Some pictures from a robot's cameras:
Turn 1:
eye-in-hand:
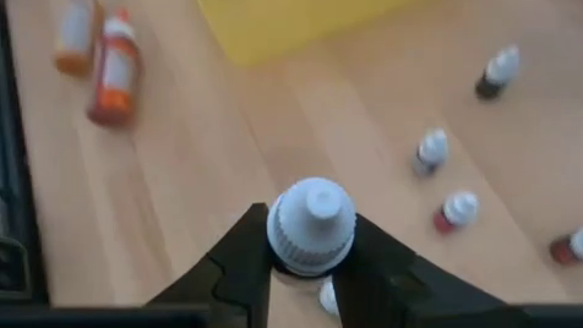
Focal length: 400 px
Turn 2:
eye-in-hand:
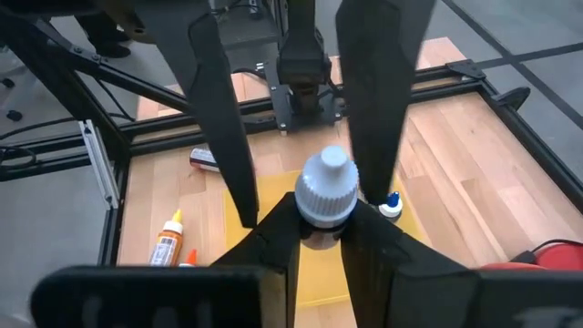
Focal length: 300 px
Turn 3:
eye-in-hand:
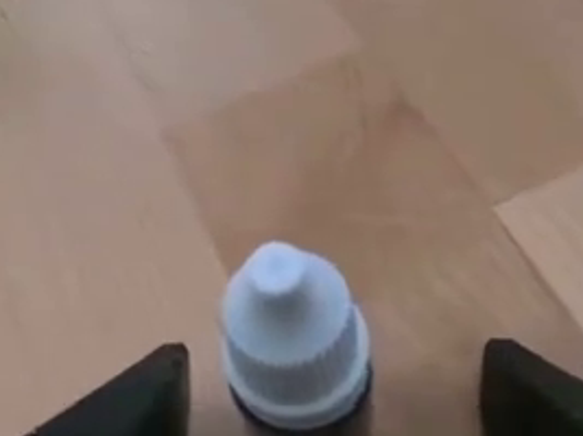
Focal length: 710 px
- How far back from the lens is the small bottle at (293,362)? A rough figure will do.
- Looks like 8 cm.
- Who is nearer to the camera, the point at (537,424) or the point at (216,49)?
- The nearer one is the point at (537,424).
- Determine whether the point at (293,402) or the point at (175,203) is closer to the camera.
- The point at (293,402) is nearer the lens.
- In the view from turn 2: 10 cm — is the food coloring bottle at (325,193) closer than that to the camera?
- yes
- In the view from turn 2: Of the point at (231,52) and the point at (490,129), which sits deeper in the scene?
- The point at (231,52) lies farther out.
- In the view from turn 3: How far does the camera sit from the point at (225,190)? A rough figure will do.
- I'd estimate 12 cm.
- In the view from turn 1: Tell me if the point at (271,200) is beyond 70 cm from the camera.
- no
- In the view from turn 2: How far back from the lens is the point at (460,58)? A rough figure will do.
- Approximately 68 cm.
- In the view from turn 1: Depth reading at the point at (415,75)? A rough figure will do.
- Looks like 33 cm.
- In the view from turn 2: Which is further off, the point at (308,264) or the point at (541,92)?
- The point at (541,92), I'd say.
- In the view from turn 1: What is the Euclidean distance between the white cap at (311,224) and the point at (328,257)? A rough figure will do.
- That's roughly 1 cm.
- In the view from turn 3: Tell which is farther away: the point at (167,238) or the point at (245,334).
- The point at (167,238) is further.
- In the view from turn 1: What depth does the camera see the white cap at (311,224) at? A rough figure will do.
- Depth: 8 cm.
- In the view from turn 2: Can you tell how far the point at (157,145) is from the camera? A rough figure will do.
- Maybe 56 cm.
